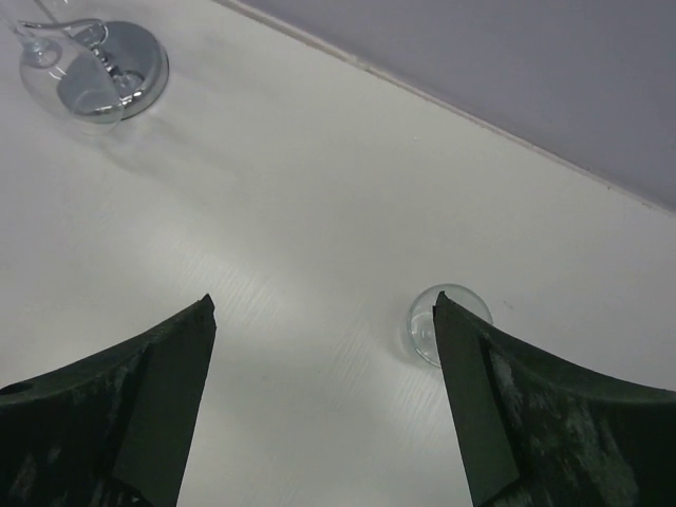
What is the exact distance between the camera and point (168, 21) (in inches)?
22.42

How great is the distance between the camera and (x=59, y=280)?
1.539ft

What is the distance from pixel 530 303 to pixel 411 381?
15.2 cm

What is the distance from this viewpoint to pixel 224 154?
1.659ft

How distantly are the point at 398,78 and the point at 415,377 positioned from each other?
1.193ft

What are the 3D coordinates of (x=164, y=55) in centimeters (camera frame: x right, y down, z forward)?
(-23.3, -26.4, 54.1)

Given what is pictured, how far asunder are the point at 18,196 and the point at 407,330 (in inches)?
19.40

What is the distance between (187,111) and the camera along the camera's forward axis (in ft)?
1.725

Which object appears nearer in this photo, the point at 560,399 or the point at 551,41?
the point at 560,399

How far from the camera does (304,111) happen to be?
0.518 meters

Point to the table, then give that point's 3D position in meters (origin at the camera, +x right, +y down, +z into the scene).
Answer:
(317, 190), at (-0.028, -0.076, 0.486)

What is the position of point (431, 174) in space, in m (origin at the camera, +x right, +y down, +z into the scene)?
(0.106, -0.095, 0.486)

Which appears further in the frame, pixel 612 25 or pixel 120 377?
pixel 612 25

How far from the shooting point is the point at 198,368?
13.2cm

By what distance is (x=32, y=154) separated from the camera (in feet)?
1.700

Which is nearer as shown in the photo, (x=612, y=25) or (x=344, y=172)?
(x=612, y=25)

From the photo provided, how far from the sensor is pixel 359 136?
0.504 meters

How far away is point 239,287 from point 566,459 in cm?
42.0
